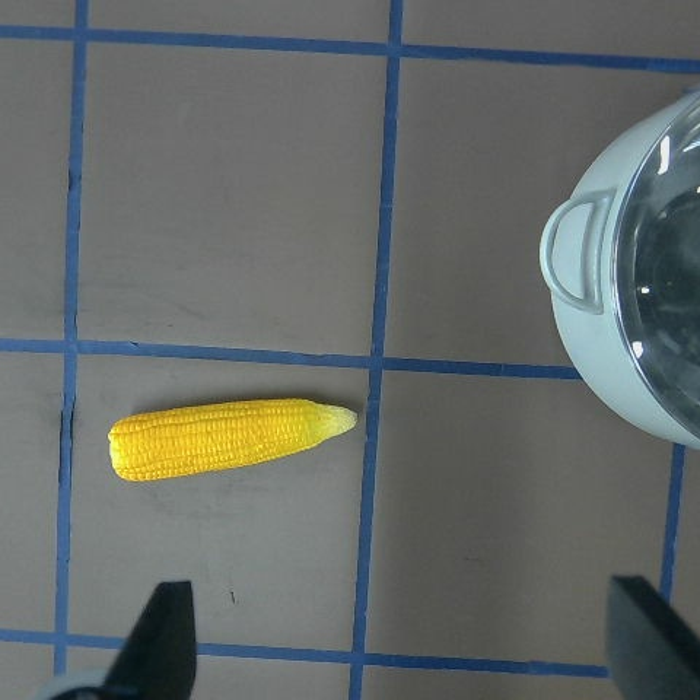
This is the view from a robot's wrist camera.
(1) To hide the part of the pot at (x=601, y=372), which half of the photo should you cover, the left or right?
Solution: right
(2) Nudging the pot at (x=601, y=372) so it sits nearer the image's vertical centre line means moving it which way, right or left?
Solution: left
